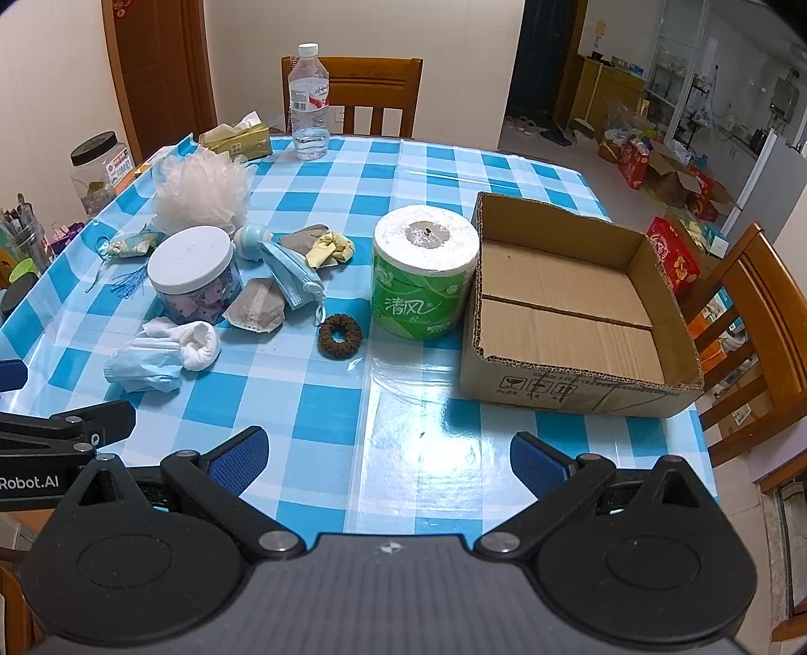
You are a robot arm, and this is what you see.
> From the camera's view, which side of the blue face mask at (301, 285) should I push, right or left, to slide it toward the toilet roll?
left
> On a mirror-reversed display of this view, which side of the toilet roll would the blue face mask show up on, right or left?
right
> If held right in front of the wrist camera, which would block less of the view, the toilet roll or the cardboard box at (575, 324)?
the toilet roll
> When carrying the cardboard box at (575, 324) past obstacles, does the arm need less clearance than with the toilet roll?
no
